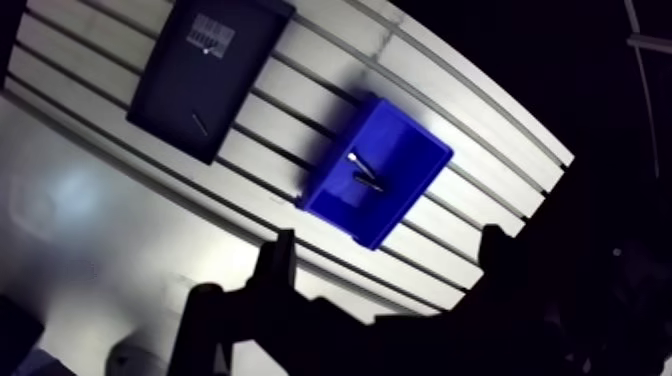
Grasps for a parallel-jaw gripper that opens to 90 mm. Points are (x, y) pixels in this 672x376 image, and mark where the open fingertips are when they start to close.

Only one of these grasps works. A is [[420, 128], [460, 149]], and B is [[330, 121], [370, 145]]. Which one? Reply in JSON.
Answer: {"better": "B", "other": "finger_hits_object"}

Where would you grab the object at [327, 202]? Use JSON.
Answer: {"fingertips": [[404, 157], [445, 176]]}

